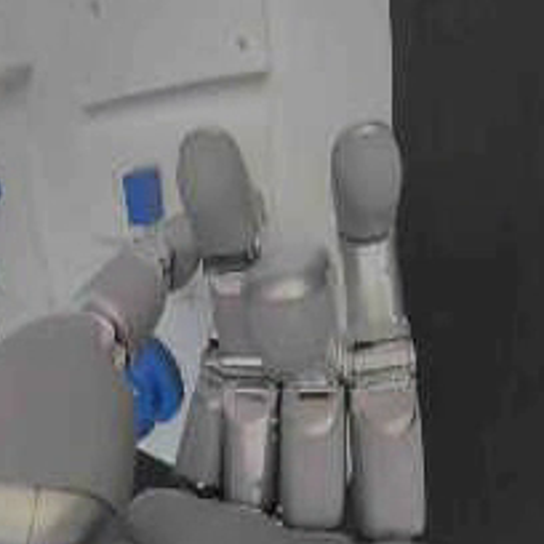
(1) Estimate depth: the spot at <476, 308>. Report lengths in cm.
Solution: 15.9
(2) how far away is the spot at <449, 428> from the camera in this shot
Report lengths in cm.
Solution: 18.2
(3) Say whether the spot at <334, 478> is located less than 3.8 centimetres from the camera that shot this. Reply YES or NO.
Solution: NO
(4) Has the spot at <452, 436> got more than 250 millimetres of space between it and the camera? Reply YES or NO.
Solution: NO
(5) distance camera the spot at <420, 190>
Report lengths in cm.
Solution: 15.1
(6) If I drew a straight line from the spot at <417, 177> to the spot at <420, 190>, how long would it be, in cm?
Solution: 0.5
